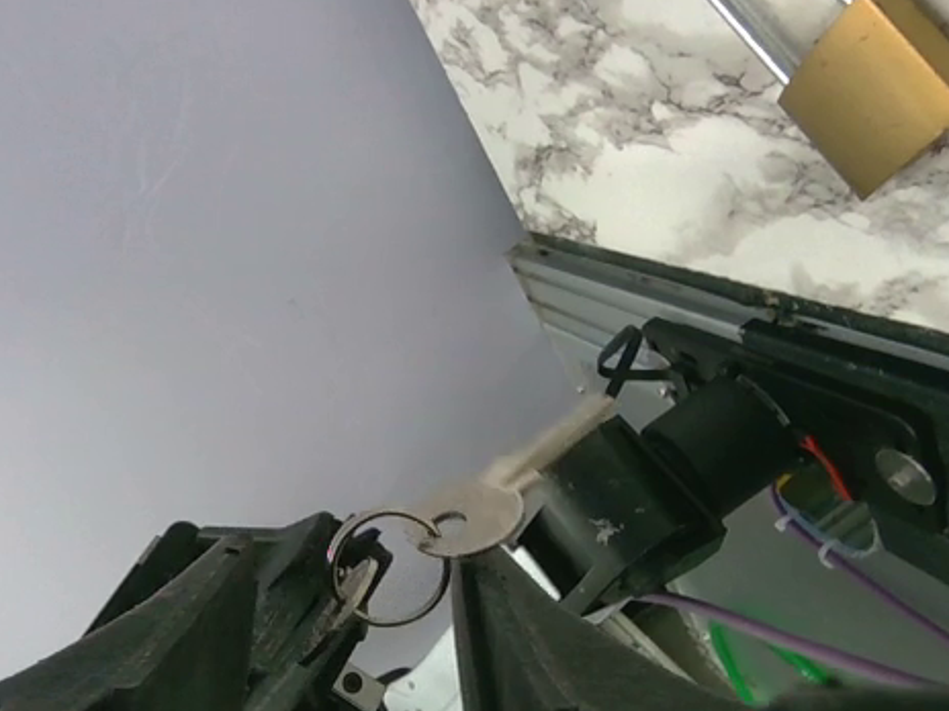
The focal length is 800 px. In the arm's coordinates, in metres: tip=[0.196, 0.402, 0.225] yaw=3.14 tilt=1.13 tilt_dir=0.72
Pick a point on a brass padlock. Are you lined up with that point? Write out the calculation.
Brass padlock: pixel (882, 86)
Where the gripper would land if lowered straight down: (359, 549)
Gap right in the image ≈ -0.026 m (measured parallel to the ground, though from here the point appears right of the landing spot)
Gap up in the image ≈ -0.070 m (measured parallel to the ground, though from here the point appears above the landing spot)
Image right, in the arm's axes = (cos(yaw), sin(yaw)) = (cos(3.14), sin(3.14)) = (-1.000, 0.002)
Image up, in the arm's axes = (-sin(yaw), cos(yaw)) = (-0.002, -1.000)
Move = gap right · image right + gap up · image up = -0.026 · (-1.000, 0.002) + (-0.070) · (-0.002, -1.000) = (0.026, 0.070) m
New position = tip + move = (0.196, 0.402) + (0.026, 0.070) = (0.222, 0.472) m
Distance to move = √(0.026² + 0.070²) = 0.075 m
Lined up (within 0.02 m)? 0.075 ≥ 0.02, so no
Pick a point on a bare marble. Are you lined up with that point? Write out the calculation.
Bare marble: pixel (637, 133)
Where the gripper would land if lowered straight down: (359, 549)
Gap right in the image ≈ -0.087 m (measured parallel to the ground, though from here the point appears right of the landing spot)
Gap up in the image ≈ -0.224 m (measured parallel to the ground, though from here the point appears above the landing spot)
Image right, in the arm's axes = (cos(yaw), sin(yaw)) = (cos(3.14), sin(3.14)) = (-1.000, 0.002)
Image up, in the arm's axes = (-sin(yaw), cos(yaw)) = (-0.002, -1.000)
Move = gap right · image right + gap up · image up = -0.087 · (-1.000, 0.002) + (-0.224) · (-0.002, -1.000) = (0.087, 0.224) m
New position = tip + move = (0.196, 0.402) + (0.087, 0.224) = (0.283, 0.626) m
Distance to move = √(0.087² + 0.224²) = 0.240 m
Lined up (within 0.02 m)? 0.240 ≥ 0.02, so no
